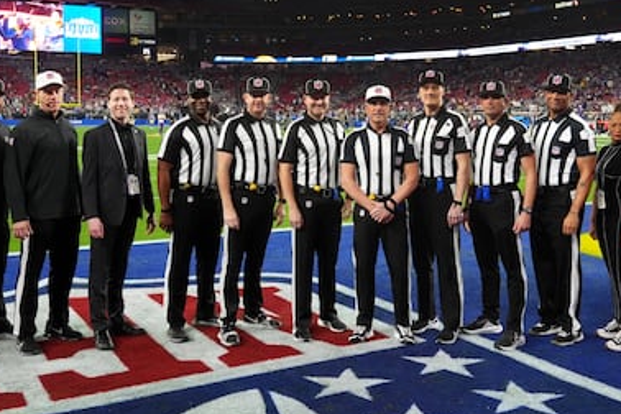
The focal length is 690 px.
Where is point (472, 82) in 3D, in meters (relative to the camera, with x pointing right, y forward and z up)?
(13.35, 55.77, 10.22)

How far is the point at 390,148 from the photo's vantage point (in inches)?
207

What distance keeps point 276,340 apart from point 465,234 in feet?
17.7

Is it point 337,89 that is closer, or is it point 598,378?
point 598,378

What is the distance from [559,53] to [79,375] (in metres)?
55.2

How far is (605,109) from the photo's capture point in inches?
1622

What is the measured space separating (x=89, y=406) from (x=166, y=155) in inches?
82.6

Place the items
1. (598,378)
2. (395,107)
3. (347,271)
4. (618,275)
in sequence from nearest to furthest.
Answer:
(598,378) < (618,275) < (347,271) < (395,107)

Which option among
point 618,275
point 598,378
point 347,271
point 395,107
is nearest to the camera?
point 598,378

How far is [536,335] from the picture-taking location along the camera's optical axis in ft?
17.5

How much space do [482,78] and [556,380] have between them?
54406mm

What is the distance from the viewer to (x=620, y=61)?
48.1m

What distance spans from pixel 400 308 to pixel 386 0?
56.6 meters

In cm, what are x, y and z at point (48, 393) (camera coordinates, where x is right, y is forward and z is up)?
(-156, 428, -111)

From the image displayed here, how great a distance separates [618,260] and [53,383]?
13.3 feet

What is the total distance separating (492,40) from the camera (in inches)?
2215

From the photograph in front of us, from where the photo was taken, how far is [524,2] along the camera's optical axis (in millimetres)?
52798

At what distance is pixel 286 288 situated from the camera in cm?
695

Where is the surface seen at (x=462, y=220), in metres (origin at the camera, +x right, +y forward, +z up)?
(1.16, 5.24, -0.11)

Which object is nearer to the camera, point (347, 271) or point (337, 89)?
point (347, 271)

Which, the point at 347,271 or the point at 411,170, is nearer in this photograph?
the point at 411,170

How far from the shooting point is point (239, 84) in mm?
60546

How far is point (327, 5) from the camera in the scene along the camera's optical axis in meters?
59.8
